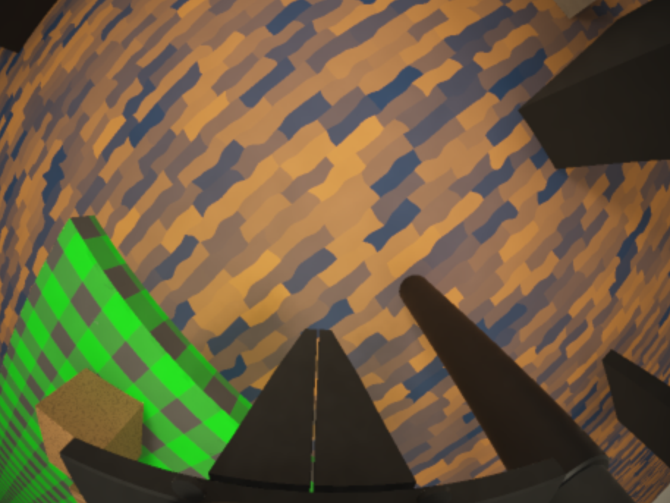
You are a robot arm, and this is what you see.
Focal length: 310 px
### Can you see whether the box at <90, 418> or point <179, 299> is farther from the camera?
point <179, 299>

### What's the depth of point <98, 75> in this frame?
0.748 meters

### Point <543, 324> — depth?
0.883 meters

### Compute the depth of point <84, 430> in camera coordinates.
0.119 meters

